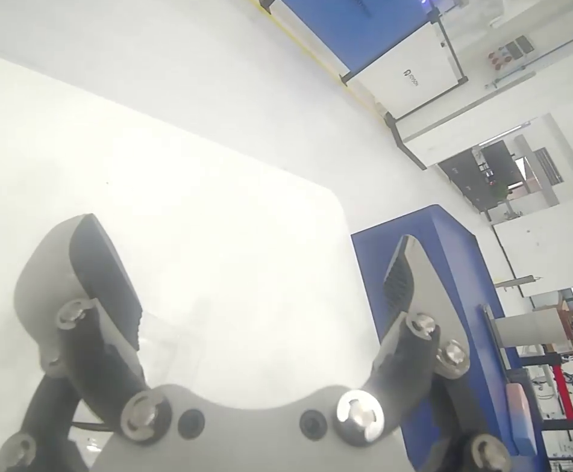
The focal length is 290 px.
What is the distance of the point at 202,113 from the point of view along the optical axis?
147.0 centimetres

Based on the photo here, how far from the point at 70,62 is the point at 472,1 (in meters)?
4.439

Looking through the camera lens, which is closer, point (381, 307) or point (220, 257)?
point (220, 257)

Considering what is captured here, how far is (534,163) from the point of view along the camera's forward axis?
5.381 meters

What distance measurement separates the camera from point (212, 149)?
0.383 meters

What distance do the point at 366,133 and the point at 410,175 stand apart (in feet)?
4.339

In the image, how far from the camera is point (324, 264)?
510 millimetres

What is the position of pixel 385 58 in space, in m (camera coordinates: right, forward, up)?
(1.198, 3.470, 2.142)

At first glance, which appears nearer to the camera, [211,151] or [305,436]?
[305,436]

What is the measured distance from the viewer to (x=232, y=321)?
1.058 ft

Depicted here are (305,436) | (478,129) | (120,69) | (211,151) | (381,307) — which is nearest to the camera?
(305,436)

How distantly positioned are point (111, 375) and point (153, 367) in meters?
0.210

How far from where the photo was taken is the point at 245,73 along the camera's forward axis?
1.957 meters

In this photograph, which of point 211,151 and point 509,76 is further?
point 509,76

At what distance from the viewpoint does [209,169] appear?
36.8 centimetres

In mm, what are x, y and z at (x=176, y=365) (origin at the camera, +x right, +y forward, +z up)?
(-100, 258, -120)

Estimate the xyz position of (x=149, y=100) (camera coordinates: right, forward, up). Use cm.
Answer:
(-62.3, 122.2, 61.9)

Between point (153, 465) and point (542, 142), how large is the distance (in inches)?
277.88

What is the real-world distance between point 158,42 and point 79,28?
416 mm

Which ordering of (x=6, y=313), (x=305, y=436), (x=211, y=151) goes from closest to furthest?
1. (x=305, y=436)
2. (x=6, y=313)
3. (x=211, y=151)

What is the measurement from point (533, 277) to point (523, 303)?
0.569 meters

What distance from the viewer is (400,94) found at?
13.396 ft

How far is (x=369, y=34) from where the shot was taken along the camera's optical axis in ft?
10.178
